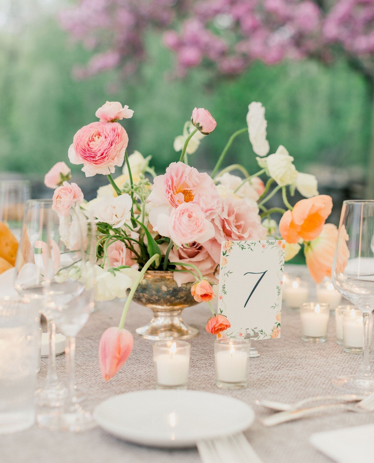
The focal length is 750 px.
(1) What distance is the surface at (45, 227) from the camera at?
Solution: 0.920 m or so.
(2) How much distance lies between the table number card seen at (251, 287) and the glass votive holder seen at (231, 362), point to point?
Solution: approx 0.185 m
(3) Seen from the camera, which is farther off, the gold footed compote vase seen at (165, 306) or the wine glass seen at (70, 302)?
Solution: The gold footed compote vase is deeper.
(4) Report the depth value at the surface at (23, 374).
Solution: I'd say 0.891 m.
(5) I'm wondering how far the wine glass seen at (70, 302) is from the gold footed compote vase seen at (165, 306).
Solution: I get 0.327 m.
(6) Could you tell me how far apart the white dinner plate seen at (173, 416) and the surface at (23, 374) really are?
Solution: Just about 0.184 m.
